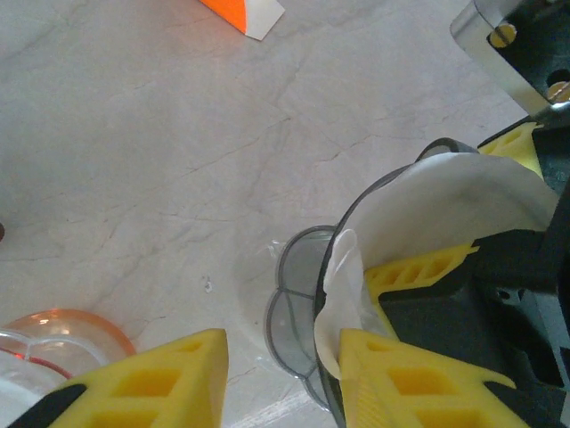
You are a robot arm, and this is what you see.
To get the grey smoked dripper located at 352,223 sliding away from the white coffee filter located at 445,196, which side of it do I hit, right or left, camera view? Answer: right
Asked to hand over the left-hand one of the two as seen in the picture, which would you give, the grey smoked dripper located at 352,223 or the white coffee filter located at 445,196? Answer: the grey smoked dripper
